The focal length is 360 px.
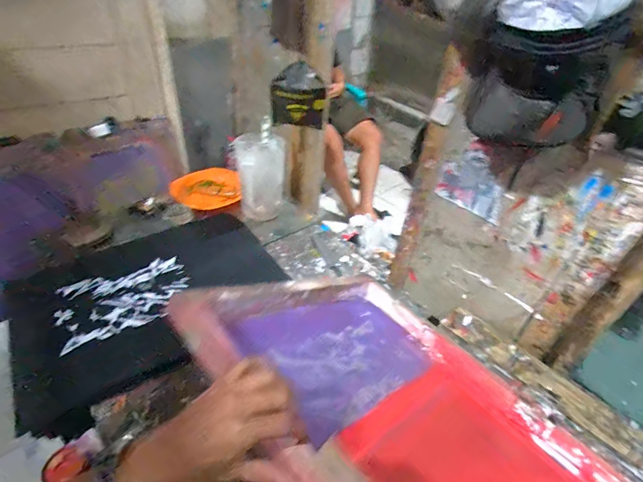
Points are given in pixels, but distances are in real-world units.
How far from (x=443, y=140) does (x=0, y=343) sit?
0.865 metres

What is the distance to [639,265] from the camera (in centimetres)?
61.4

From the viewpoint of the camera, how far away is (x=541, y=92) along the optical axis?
0.447m

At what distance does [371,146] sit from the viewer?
2.145 m

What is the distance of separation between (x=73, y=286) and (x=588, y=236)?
0.980 m

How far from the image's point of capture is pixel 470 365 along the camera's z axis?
2.145ft

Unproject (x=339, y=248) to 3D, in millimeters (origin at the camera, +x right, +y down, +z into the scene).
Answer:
(49, 22, 983)

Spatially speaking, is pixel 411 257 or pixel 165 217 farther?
pixel 165 217

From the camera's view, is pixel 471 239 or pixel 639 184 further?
pixel 471 239

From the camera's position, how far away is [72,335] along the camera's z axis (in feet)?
2.211

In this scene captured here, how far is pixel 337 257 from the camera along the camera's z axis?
0.957 metres

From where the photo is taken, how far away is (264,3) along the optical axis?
3.067 ft

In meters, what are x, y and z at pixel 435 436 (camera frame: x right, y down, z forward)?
(0.165, 0.281, 0.511)

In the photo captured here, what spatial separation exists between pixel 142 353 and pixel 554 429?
72.1 centimetres

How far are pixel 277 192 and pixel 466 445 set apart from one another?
81.0 centimetres

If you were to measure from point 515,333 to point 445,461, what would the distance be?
373 mm

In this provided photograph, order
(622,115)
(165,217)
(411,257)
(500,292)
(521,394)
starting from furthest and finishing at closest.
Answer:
(165,217), (411,257), (500,292), (521,394), (622,115)

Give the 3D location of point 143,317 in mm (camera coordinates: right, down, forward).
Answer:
(-368, 158, 732)

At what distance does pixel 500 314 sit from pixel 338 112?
191.2cm

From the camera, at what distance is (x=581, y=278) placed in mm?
614

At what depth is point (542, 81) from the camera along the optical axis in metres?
0.439

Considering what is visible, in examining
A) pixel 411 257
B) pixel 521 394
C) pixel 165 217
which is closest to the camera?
pixel 521 394

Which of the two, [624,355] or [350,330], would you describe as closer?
[350,330]
